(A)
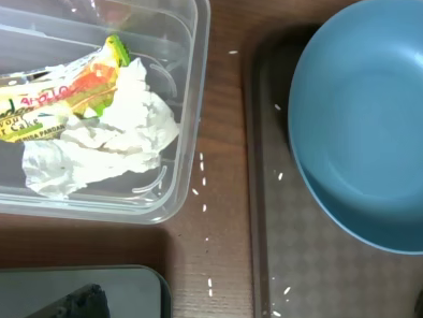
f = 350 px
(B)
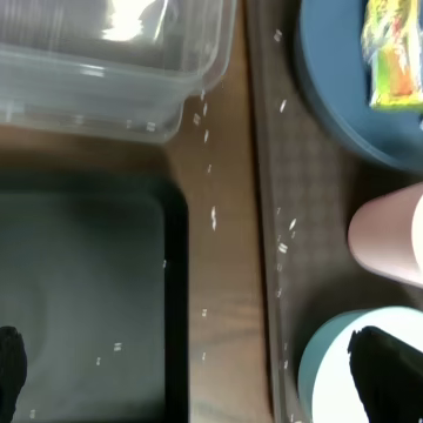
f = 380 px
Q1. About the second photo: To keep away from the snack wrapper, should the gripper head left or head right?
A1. Left.

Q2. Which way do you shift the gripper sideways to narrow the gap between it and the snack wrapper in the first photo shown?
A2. Left.

